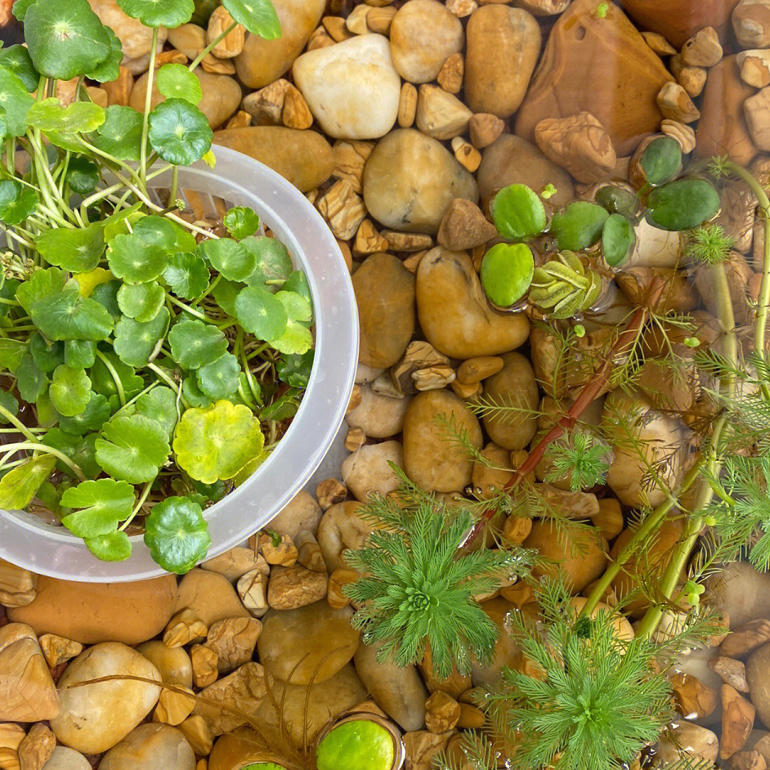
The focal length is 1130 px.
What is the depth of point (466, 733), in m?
0.401
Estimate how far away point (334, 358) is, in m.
0.376
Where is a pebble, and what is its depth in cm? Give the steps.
Location: (99, 610)
Opposite edges: (7, 612), (173, 605)
Size in pixels = √((173 − 7)² + (612 − 605)²) = 166 px
Physical size ≈ 6.2 cm
Distance = focal length × physical size / size in pixels = 1130 × 6.2 / 166 = 42.2 cm
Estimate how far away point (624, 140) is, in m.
0.443
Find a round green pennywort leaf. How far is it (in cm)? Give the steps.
Location: (217, 441)
Opposite edges: (176, 457), (259, 424)
Size in pixels = √((259 − 176)² + (457 − 424)²) = 89 px
Physical size ≈ 2.8 cm
Distance = focal length × physical size / size in pixels = 1130 × 2.8 / 89 = 35.6 cm
